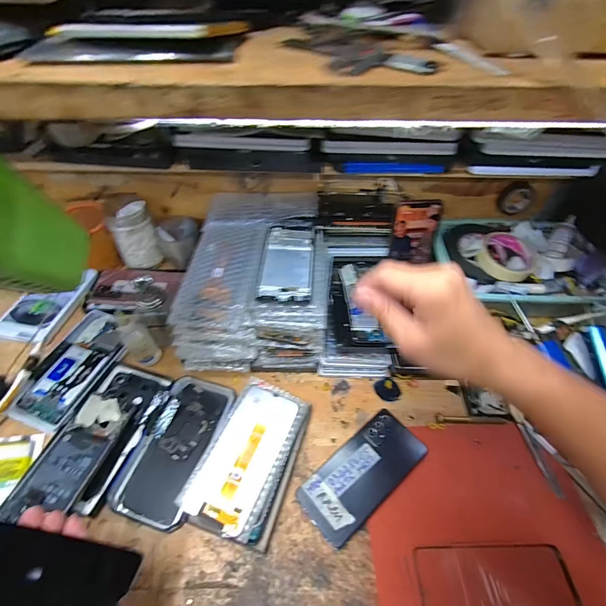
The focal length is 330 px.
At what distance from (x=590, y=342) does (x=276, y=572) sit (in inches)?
20.08

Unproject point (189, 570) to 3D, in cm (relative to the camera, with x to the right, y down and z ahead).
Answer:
(-11.9, 28.0, 35.0)

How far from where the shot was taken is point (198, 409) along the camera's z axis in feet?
1.514

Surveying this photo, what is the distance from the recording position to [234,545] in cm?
36.5

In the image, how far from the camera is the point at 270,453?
40.5cm

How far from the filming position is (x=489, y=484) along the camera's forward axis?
40.3cm

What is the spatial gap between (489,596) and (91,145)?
0.736 m

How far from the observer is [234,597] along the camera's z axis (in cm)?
33.9

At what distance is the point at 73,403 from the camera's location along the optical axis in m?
0.454

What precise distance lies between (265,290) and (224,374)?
6.08 inches

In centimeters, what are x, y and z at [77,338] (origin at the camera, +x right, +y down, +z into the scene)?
(-35.1, 5.5, 51.9)

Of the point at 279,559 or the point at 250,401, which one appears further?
the point at 250,401

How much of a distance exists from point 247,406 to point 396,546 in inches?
8.96

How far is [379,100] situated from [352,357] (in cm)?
35.7

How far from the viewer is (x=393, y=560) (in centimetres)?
35.5

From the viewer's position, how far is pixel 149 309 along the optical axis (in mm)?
467

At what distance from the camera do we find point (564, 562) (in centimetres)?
35.2

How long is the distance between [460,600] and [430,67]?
46.3 centimetres

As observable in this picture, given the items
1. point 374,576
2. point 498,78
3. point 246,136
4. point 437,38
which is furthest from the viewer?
point 246,136

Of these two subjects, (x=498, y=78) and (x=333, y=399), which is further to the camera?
(x=333, y=399)

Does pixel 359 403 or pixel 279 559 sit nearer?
pixel 279 559

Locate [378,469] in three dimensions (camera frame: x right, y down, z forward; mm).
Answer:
(91, 201, 403)

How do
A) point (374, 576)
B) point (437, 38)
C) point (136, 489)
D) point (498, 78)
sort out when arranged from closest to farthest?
point (498, 78), point (437, 38), point (374, 576), point (136, 489)
